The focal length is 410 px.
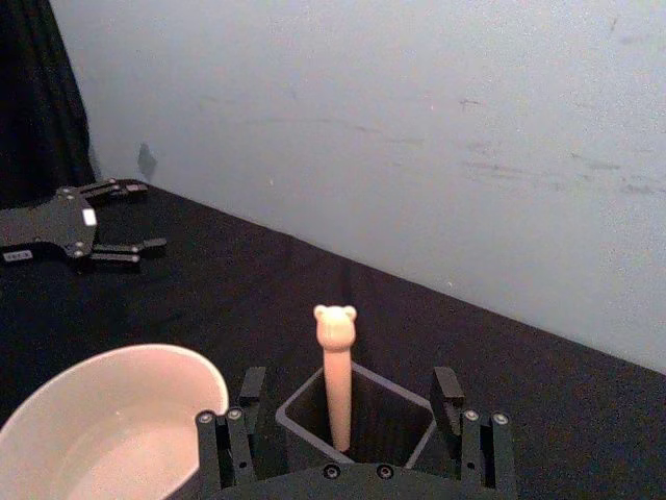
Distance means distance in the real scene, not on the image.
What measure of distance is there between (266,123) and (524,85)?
0.333 metres

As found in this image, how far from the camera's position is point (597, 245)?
1.246ft

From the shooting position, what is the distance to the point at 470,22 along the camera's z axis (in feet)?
1.212

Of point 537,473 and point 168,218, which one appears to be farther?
point 168,218

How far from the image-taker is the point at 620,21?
0.310m

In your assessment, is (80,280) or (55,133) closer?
(80,280)

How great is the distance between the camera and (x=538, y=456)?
30.7cm

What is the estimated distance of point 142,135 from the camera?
765 millimetres

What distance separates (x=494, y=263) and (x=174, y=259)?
409 mm

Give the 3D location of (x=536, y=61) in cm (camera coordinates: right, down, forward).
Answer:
(17.8, -16.3, 35.2)

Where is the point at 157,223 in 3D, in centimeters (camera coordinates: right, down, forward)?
(-27.8, -4.3, 65.7)

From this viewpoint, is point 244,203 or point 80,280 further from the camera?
point 244,203

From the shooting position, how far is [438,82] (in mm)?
408

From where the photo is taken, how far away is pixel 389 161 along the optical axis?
18.79 inches

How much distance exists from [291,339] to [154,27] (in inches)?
21.00

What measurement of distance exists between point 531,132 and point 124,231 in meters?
0.572

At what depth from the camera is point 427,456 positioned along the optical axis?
186 millimetres
